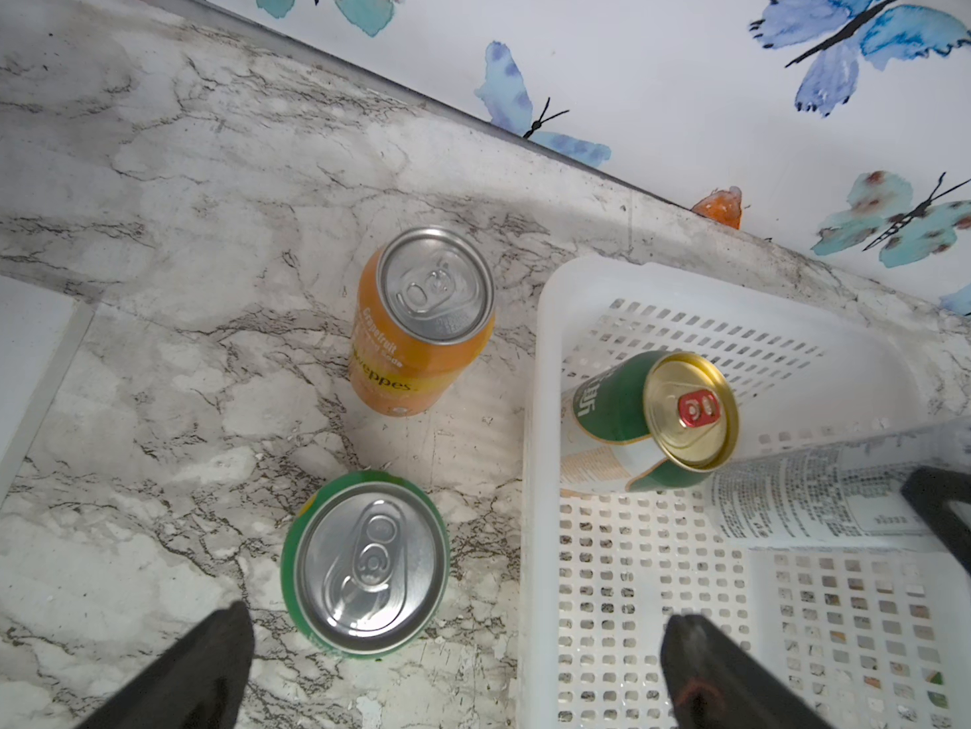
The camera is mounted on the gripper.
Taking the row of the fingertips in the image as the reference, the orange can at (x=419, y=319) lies above it.
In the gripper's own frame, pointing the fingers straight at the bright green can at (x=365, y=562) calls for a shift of 3 centimeters to the left and 4 centimeters down.
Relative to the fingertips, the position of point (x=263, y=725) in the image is lower.
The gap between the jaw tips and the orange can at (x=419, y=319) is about 12 centimeters.
